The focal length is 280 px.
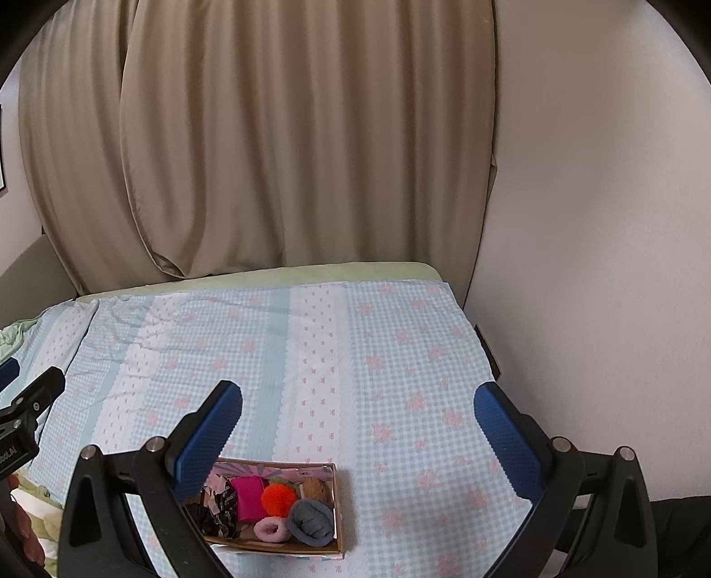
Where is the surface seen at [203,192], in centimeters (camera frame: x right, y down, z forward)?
(-60.0, -39.0, 93.5)

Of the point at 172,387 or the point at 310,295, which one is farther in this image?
the point at 310,295

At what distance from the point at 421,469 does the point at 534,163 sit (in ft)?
2.592

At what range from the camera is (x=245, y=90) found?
0.744 meters

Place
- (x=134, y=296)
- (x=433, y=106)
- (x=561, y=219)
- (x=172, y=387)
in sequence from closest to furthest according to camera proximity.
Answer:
(x=561, y=219), (x=172, y=387), (x=433, y=106), (x=134, y=296)

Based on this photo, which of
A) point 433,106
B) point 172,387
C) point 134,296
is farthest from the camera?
point 134,296

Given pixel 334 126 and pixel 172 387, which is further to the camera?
pixel 334 126

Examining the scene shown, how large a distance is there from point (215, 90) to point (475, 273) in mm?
1210

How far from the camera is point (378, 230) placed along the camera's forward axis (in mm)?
1077

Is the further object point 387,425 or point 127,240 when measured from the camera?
point 127,240

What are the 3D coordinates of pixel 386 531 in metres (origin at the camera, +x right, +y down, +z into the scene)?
(0.058, 0.449, 0.366)

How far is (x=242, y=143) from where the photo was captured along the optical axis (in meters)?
0.836

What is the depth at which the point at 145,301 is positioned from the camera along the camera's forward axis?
35.08 inches

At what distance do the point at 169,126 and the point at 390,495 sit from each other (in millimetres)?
1350

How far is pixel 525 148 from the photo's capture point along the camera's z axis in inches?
23.19

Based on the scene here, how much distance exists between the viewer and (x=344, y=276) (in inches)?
39.34

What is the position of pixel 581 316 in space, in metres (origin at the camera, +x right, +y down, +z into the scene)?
(0.514, 0.054, 0.472)

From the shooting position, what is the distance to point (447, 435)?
526 millimetres

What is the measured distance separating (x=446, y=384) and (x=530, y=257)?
0.421 metres

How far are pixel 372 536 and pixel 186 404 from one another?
54.4cm

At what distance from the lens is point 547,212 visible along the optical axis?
56.4 centimetres

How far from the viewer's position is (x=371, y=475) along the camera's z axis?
0.467 m

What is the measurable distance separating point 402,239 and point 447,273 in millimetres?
225
